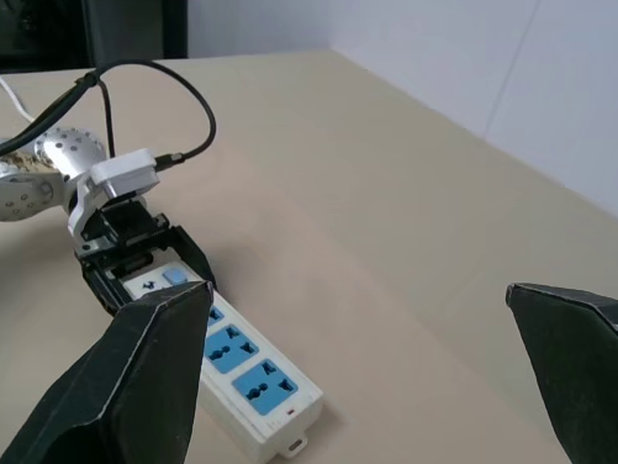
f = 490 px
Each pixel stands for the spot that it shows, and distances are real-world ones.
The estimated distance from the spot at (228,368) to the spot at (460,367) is 20.2 centimetres.
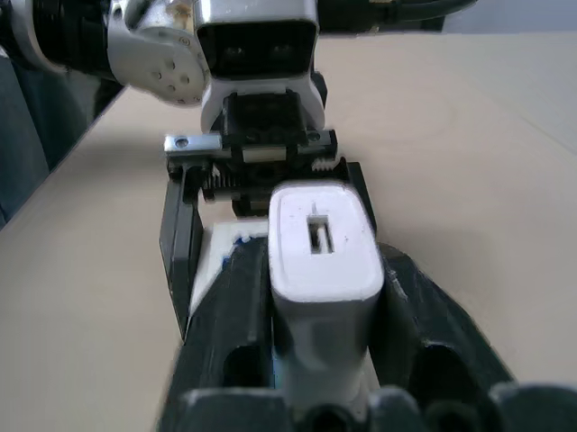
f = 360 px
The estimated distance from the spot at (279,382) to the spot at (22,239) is 20.4 centimetres.
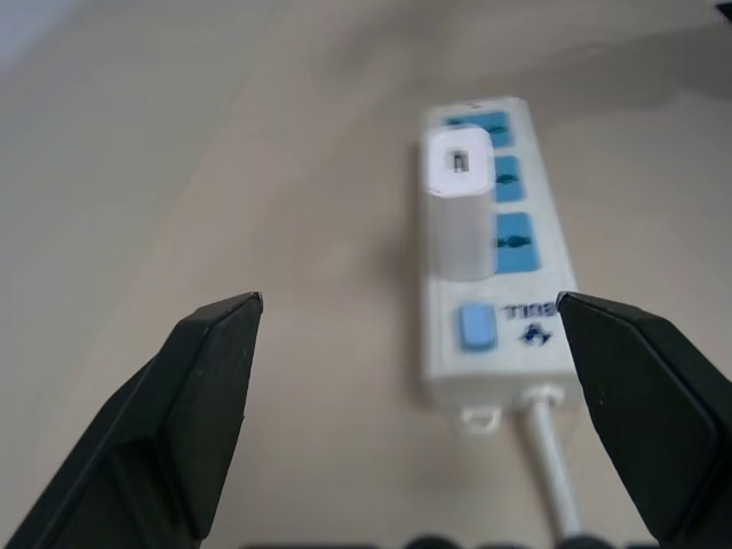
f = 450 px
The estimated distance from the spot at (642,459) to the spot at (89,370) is 20.6 centimetres.
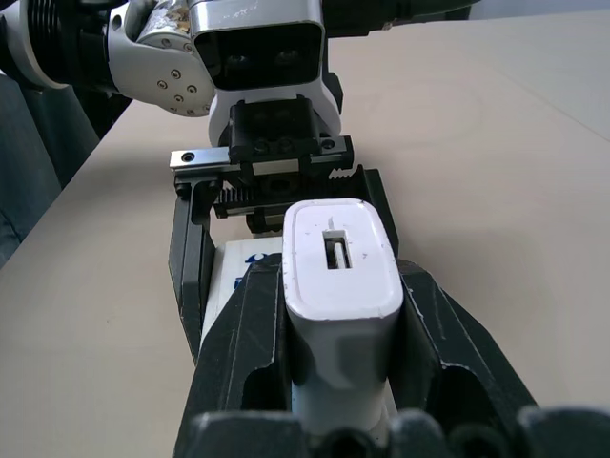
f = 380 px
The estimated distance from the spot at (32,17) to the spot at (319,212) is 21.9 centimetres.
